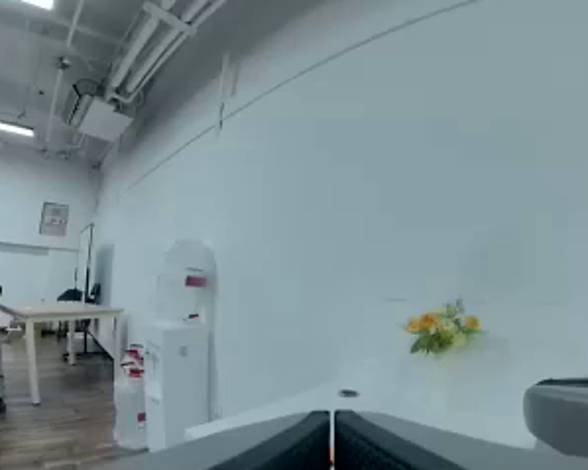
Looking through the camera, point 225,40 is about 2212 mm away.
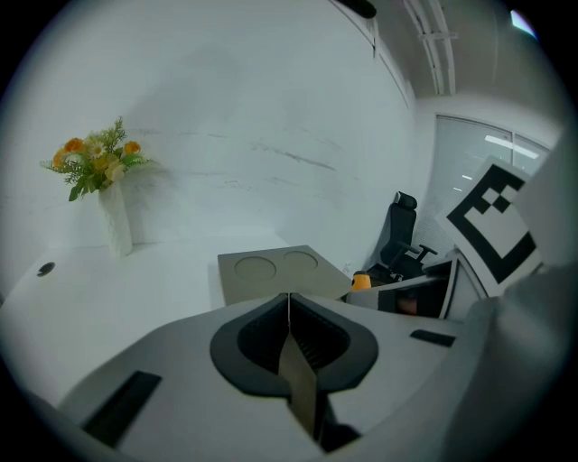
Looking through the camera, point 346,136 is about 549 mm away.
